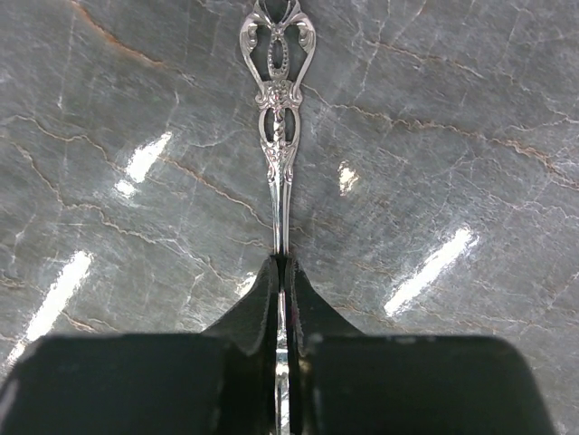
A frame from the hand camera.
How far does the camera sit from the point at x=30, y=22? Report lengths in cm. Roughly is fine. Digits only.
12
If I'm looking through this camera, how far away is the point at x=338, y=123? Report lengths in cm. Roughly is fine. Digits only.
13
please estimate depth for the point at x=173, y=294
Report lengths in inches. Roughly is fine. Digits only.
6
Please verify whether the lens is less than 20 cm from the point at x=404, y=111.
yes
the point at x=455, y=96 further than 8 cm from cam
yes
